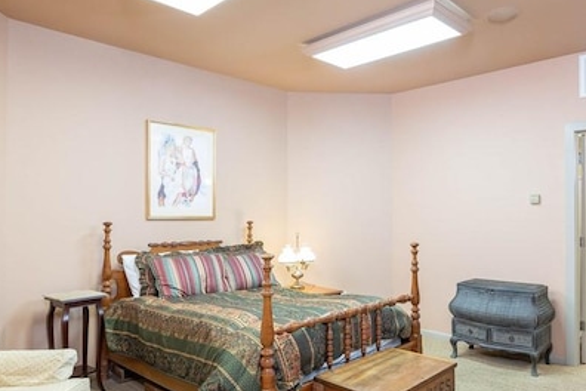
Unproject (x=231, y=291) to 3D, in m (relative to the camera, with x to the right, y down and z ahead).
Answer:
(-0.52, 0.84, 4.13)

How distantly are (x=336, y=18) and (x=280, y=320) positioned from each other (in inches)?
85.7

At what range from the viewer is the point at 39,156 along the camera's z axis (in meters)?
4.00

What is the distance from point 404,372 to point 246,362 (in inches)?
36.9

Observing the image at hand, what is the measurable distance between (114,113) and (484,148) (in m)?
3.57

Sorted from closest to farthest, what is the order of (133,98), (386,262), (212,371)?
1. (212,371)
2. (133,98)
3. (386,262)

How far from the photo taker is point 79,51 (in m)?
4.21

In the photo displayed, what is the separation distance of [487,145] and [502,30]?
140 cm

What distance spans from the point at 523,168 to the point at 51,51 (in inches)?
169

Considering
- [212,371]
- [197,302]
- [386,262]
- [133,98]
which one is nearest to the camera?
[212,371]

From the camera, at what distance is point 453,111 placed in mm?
4914

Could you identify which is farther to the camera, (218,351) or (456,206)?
(456,206)

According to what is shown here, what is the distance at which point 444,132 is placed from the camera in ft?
16.4

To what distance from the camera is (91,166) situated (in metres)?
4.26

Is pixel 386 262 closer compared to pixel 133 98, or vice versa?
pixel 133 98

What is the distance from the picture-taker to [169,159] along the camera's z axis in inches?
185

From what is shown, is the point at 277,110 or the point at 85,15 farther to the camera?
the point at 277,110

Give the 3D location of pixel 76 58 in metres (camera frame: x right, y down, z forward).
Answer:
(-1.78, -1.13, 4.20)

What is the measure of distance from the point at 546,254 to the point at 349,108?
2.74m

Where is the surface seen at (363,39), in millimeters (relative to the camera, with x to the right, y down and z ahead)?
(550, -1188, 3564)

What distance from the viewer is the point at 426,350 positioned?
4.59 meters

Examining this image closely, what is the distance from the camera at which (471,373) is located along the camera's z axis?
3.81 metres

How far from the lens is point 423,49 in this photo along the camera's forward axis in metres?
4.03
